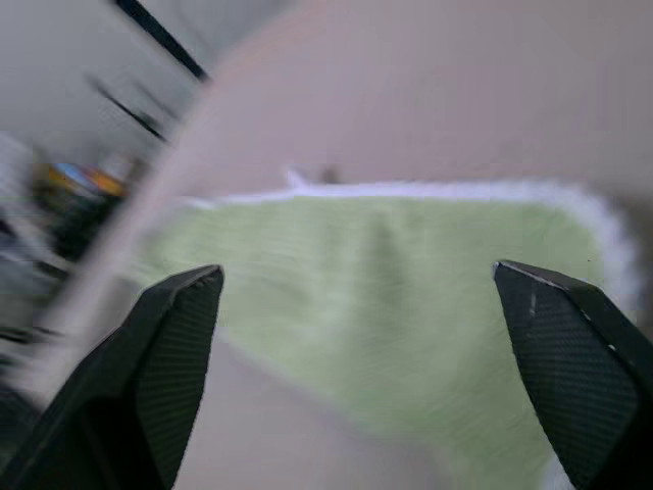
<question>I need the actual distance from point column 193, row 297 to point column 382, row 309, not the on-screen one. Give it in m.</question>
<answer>0.137m.</answer>
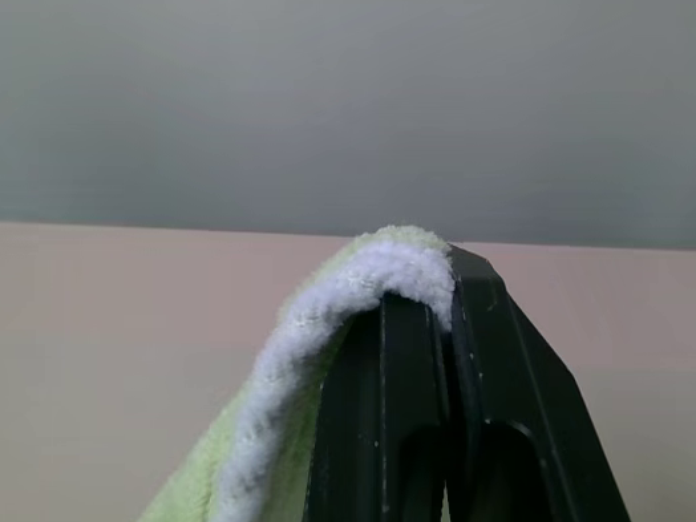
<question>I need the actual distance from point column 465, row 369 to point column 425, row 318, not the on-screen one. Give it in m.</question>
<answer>0.009m.</answer>
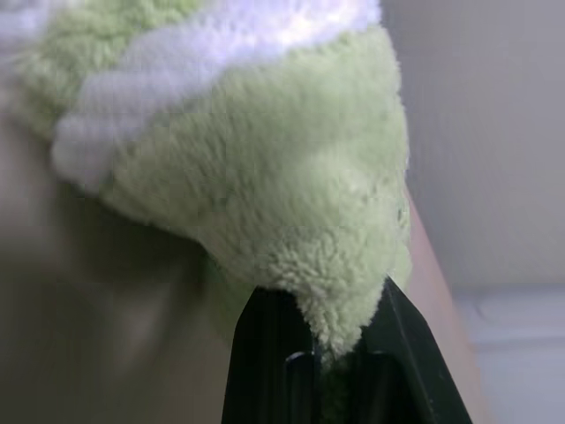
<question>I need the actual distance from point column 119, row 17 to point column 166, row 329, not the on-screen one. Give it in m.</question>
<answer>0.073m.</answer>
